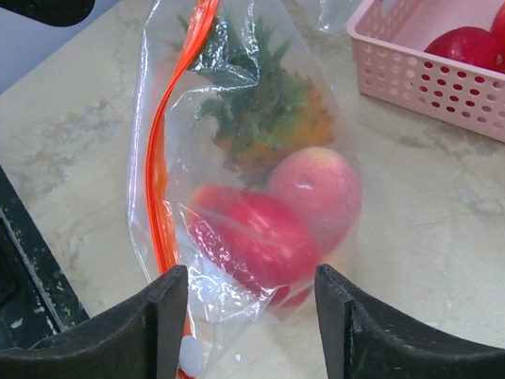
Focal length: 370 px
### Imagine the robot picked up the glossy red fruit at [472, 46] and placed it at the stiff orange zip strip. Would it have moved the object closer to the camera or farther from the camera?
A. closer
B. farther
A

### Quick one: left or right to line the gripper up with the glossy red fruit at [472, 46]?
A. right
B. left
A

### Given the stiff orange zip strip, is the glossy red fruit at [472, 46] left or right of it in the image?
A. left
B. right
B

### Compared with the pink perforated basket at [494, 104], is the gripper farther left?
A. Yes
B. No
A

### To reach where the stiff orange zip strip sits, must the pink perforated basket at [494, 104] move closer to the camera or farther from the camera?
A. farther
B. closer
B

### Direction in the image for moving the glossy red fruit at [472, 46] to the pink perforated basket at [494, 104]? Select up or down.
A. down
B. up
A

